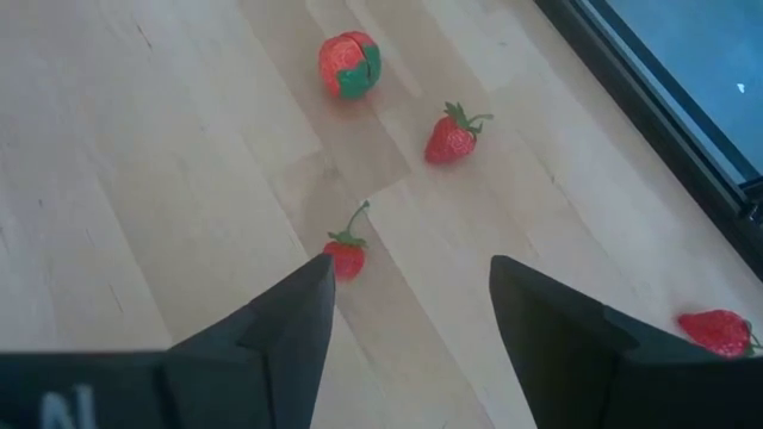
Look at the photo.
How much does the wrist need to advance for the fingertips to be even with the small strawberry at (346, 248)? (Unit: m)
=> about 0.128 m
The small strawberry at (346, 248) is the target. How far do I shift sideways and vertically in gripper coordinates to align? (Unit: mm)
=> 33 mm left, 51 mm down
